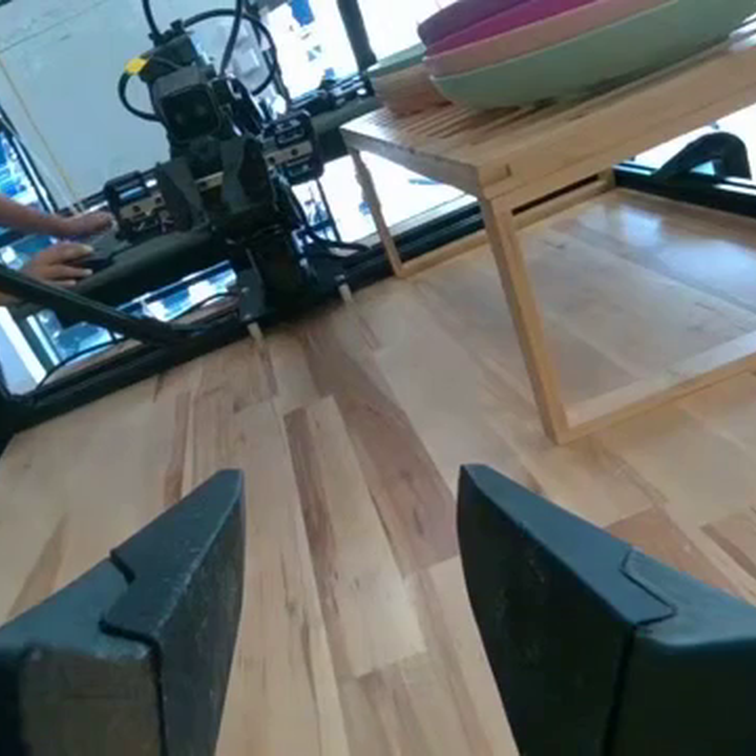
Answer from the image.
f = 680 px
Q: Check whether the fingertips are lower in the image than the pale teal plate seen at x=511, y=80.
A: Yes.
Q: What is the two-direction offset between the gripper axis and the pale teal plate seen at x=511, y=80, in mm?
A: 105 mm right and 77 mm up.
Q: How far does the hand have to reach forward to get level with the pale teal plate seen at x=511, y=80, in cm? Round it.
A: 29 cm.
